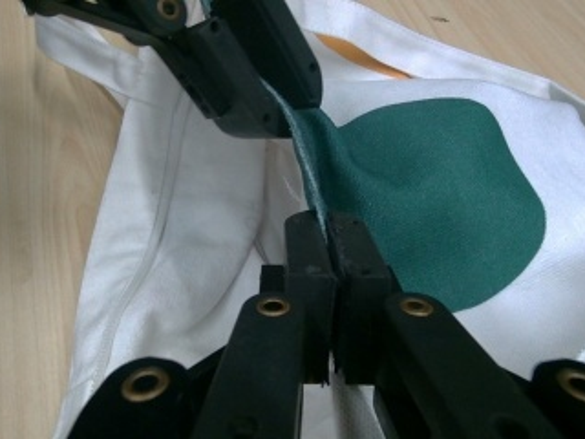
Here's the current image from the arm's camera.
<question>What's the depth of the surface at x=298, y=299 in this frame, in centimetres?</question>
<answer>In camera coordinates, the surface at x=298, y=299 has a depth of 7.8 centimetres.</answer>
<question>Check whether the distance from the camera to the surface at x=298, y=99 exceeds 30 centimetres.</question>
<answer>No.</answer>
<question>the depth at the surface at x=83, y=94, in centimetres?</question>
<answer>The camera is separated from the surface at x=83, y=94 by 26.6 centimetres.</answer>
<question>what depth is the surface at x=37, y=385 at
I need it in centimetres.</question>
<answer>Seen from the camera, the surface at x=37, y=385 lies at a depth of 18.6 centimetres.</answer>
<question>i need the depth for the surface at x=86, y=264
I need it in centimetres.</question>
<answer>From the lens, the surface at x=86, y=264 is about 19.1 centimetres away.</answer>
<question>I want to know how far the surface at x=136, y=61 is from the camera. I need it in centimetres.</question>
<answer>The distance between the lens and the surface at x=136, y=61 is 22.9 centimetres.</answer>
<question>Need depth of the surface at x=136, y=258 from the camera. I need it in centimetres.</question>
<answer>From where the picture was taken, the surface at x=136, y=258 is about 19.4 centimetres away.</answer>
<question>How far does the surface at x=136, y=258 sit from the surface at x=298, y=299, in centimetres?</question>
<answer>The surface at x=136, y=258 lies at a distance from the surface at x=298, y=299 of about 14.0 centimetres.</answer>
